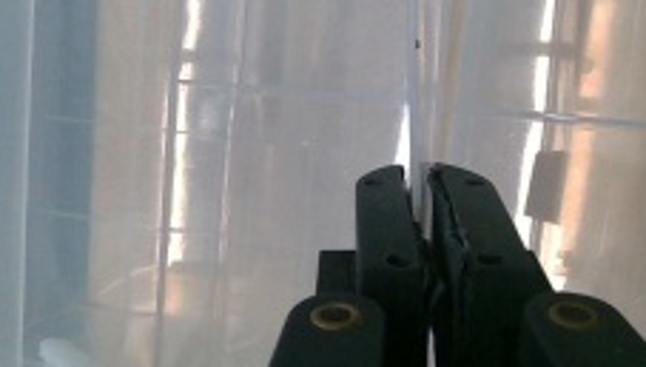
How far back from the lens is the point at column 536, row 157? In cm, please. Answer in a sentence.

Measured from the camera, the point at column 536, row 157 is 28.1cm away.

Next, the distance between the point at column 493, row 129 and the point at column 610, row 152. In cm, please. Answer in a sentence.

The point at column 610, row 152 lies at a distance from the point at column 493, row 129 of about 5.3cm.

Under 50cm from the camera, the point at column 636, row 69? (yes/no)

yes

